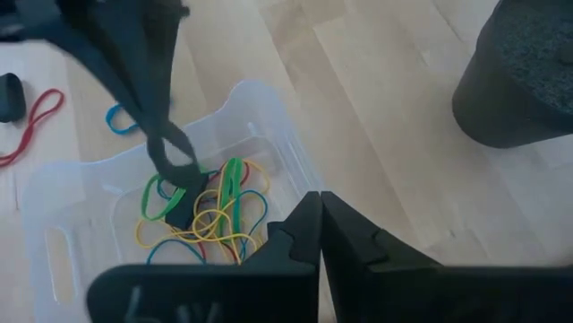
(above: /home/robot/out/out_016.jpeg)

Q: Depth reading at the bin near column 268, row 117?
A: 29.9 centimetres
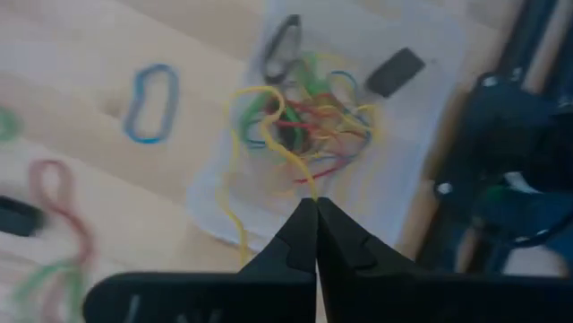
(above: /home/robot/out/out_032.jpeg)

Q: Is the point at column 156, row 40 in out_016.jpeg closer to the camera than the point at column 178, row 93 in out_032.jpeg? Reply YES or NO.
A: YES
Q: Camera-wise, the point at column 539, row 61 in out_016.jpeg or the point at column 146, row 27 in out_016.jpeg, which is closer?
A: the point at column 146, row 27 in out_016.jpeg
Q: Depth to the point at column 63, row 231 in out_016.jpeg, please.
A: 27.3 centimetres
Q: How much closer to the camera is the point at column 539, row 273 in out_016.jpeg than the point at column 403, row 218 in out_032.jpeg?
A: 24.6 centimetres
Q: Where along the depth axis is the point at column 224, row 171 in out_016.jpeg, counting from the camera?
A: 27.3 centimetres
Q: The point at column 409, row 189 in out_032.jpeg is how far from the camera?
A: 27.8 centimetres
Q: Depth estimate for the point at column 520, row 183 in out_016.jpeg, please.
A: 26.5 centimetres
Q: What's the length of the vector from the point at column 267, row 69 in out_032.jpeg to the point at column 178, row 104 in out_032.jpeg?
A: 8.5 centimetres
